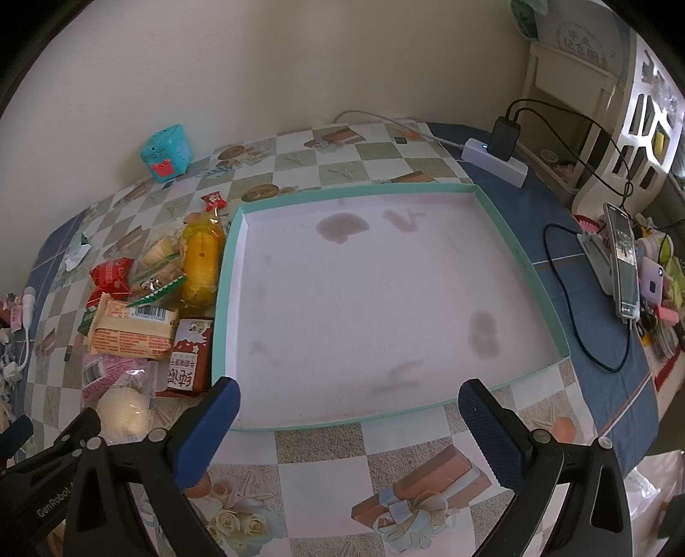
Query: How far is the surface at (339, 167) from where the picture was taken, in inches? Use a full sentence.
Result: From the lens, the surface at (339, 167) is about 13.6 in away.
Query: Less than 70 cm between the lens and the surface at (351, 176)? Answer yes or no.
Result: Yes
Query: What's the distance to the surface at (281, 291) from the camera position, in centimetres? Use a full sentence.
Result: Along the camera's viewing axis, the surface at (281, 291) is 23.8 cm out.
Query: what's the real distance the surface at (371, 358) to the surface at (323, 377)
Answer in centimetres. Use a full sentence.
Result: The distance of the surface at (371, 358) from the surface at (323, 377) is about 4.0 cm.
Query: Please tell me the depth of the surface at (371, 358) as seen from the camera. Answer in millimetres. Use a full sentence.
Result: From where the picture was taken, the surface at (371, 358) is about 205 mm away.
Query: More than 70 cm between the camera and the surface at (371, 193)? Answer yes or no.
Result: No
